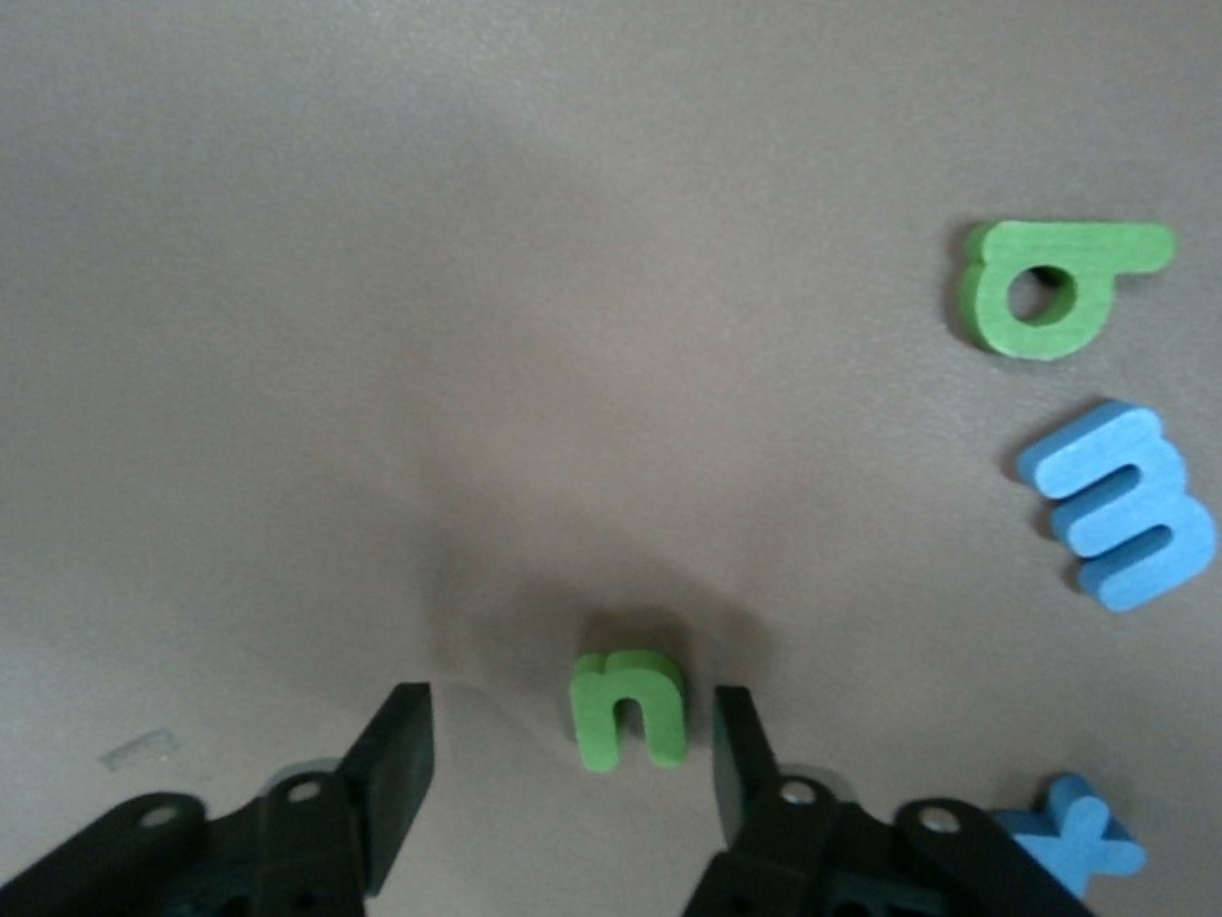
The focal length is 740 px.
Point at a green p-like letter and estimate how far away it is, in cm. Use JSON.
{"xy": [1083, 256], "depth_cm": 12.7}
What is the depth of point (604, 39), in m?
0.13
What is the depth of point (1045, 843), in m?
0.15
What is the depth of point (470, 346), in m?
0.14
